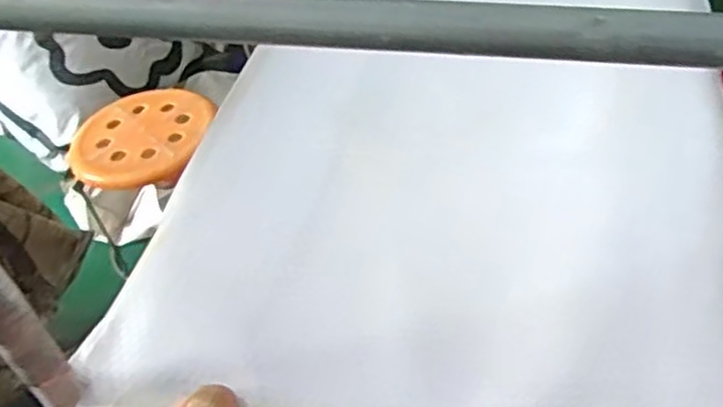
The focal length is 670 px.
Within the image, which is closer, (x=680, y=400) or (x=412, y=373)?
(x=680, y=400)

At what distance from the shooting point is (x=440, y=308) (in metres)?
0.286

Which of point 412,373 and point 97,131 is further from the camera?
point 97,131

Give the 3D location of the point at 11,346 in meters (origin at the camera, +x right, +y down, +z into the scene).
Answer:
(-0.111, 0.045, 0.250)

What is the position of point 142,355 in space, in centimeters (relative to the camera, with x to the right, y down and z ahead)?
(-8.1, 5.7, 28.5)

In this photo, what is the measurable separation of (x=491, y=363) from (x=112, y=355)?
0.484 ft

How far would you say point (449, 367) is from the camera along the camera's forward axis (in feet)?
0.859

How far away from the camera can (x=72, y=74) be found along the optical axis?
4.560ft

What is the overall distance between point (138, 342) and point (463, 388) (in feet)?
0.426

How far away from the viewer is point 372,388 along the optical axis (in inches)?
10.26

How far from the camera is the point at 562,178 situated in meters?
0.336

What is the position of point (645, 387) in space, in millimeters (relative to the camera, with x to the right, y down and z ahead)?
(102, 66, 232)

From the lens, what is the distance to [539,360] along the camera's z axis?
25.4 cm

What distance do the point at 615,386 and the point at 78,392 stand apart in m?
0.196

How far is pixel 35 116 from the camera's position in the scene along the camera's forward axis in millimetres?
1379

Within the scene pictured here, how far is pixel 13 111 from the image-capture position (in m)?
1.388

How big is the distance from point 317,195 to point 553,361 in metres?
0.146

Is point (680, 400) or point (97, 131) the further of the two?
point (97, 131)

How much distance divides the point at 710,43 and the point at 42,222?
0.995m

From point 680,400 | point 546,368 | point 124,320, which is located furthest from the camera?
point 124,320

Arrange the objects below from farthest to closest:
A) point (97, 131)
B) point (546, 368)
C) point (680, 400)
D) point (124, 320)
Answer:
point (97, 131) → point (124, 320) → point (546, 368) → point (680, 400)

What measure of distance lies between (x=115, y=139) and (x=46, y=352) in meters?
1.043

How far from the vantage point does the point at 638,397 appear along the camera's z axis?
0.756ft
